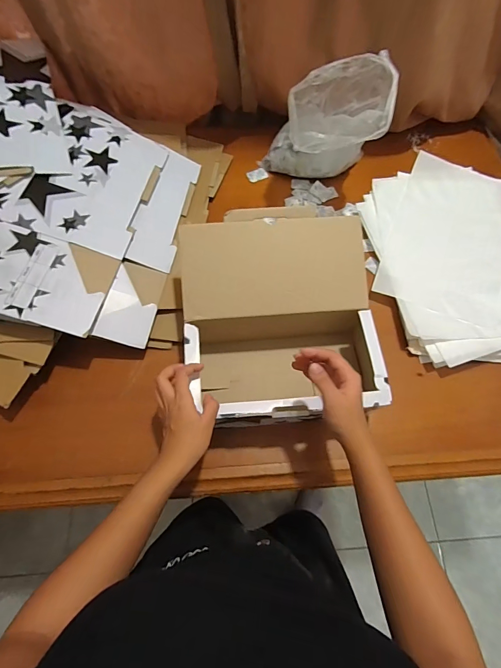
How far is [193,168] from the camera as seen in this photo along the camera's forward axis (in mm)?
737

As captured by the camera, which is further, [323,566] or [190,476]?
[190,476]

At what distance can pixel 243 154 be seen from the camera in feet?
2.641

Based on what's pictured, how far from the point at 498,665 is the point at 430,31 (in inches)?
62.83

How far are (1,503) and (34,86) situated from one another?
0.710 meters

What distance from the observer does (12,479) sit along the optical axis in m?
0.552

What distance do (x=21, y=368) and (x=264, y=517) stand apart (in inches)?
38.43

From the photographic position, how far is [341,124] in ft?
1.943

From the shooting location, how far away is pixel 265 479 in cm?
54.2

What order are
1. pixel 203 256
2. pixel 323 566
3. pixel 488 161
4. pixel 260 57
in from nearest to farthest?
pixel 323 566 → pixel 203 256 → pixel 260 57 → pixel 488 161

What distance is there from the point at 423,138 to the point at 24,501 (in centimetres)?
106.2

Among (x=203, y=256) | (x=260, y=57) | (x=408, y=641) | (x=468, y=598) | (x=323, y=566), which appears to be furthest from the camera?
(x=468, y=598)

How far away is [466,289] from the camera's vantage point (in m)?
0.646

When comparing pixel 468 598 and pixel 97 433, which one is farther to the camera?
pixel 468 598

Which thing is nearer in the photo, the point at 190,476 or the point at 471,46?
the point at 190,476

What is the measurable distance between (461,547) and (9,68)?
171.9 centimetres

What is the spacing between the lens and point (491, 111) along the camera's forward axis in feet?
2.609

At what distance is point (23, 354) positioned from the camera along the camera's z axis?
55.6 centimetres

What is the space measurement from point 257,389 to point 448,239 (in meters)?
0.473

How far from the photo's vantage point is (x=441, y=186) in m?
0.724

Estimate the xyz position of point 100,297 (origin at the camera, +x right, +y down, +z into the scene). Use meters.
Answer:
(-0.236, -0.057, 0.563)

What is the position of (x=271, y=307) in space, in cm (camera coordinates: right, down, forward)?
(3.3, -4.1, 55.7)

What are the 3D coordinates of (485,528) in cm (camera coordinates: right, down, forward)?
(79.2, 65.5, 120.2)
